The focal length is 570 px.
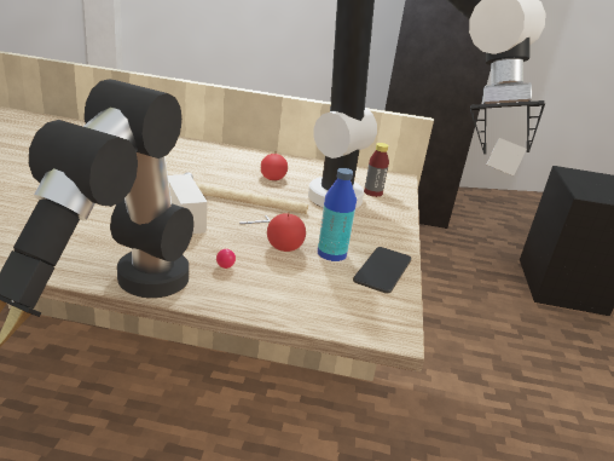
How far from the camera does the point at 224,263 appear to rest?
3.463 feet

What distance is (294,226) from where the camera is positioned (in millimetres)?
1122

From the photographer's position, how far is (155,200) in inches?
35.22

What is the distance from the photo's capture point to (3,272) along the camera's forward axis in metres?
0.72

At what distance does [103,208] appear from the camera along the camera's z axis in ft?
4.05

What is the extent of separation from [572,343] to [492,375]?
48.6 centimetres

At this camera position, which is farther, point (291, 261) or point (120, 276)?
point (291, 261)

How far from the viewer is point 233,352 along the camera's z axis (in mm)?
2041

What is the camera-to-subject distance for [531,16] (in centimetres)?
105.2

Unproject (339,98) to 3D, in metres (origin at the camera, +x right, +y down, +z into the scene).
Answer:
(0.071, -0.294, 1.282)

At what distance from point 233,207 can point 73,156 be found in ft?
2.00

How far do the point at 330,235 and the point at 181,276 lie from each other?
12.20 inches

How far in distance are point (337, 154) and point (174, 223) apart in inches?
19.79

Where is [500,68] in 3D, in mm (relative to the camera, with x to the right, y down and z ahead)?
(364, -304, 1086)

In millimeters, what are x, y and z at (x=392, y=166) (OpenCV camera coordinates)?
(244, -183, 1644)

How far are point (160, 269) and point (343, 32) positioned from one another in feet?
2.11

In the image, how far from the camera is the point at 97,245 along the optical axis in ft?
3.60

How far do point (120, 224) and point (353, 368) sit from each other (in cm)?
126.0

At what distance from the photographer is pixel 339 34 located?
123.5 cm
